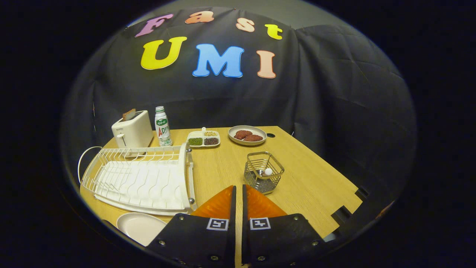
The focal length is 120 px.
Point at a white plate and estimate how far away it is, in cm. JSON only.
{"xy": [257, 131], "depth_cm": 35.5}
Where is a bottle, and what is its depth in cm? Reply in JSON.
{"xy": [162, 128], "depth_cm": 23.1}
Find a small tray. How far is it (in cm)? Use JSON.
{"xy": [195, 134], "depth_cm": 32.1}
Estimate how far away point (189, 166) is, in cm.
20.8
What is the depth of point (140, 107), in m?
0.32
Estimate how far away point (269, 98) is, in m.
0.47
